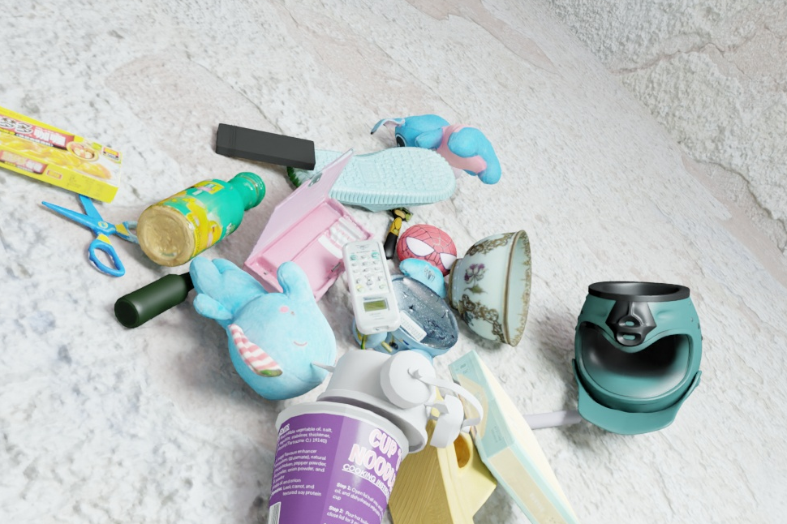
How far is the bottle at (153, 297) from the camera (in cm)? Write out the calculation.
Endpoints: (116, 317), (191, 279)
Actual size ≈ 8.5 cm
Size in pixels = √((191 - 116)² + (317 - 279)²) = 84 px
Focal length ≈ 740 px
Distance from the camera = focal length · actual size / size in pixels = 740 · 8.5 / 84 = 74.9 cm
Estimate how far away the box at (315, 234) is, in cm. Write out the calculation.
Endpoints: (352, 150), (250, 273)
Actual size ≈ 19.3 cm
Size in pixels = √((352 - 250)² + (273 - 150)²) = 160 px
Distance from the camera = focal length · actual size / size in pixels = 740 · 19.3 / 160 = 89.3 cm
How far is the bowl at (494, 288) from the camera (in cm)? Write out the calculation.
Endpoints: (509, 232), (510, 345)
Actual size ≈ 15.7 cm
Size in pixels = √((510 - 509)² + (345 - 232)²) = 113 px
Distance from the camera = focal length · actual size / size in pixels = 740 · 15.7 / 113 = 102.8 cm
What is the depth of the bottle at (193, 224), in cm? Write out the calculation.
Endpoints: (140, 247), (265, 185)
Actual size ≈ 15.7 cm
Size in pixels = √((265 - 140)² + (247 - 185)²) = 140 px
Distance from the camera = focal length · actual size / size in pixels = 740 · 15.7 / 140 = 83.0 cm
